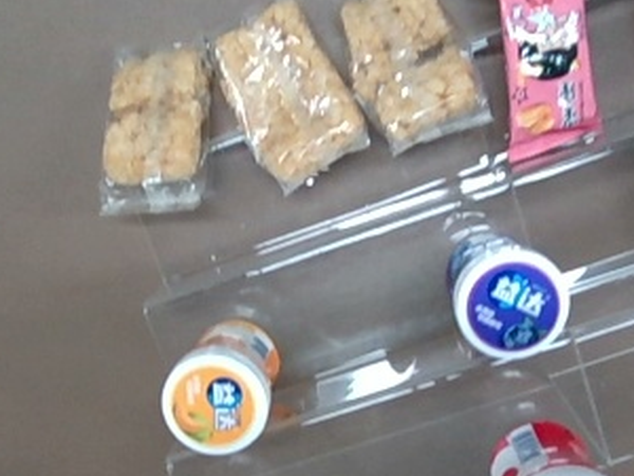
### Where along the depth axis is the surface at (531, 92), counting from the camera (m)? A rough figure will do.
0.49 metres

### camera to the surface at (592, 381) distance pls
Measure in m. A rough figure will do.
0.56 metres

### Camera-to-surface at (20, 417) range (m)? A rough figure will do.
0.60 metres

### Please report the distance between the lens and the surface at (385, 354). Measure in m. A rough figure will do.
0.57 metres

### How far away does the surface at (474, 195) sit from the point where this was shot (m)? A rough figure will do.
0.55 metres

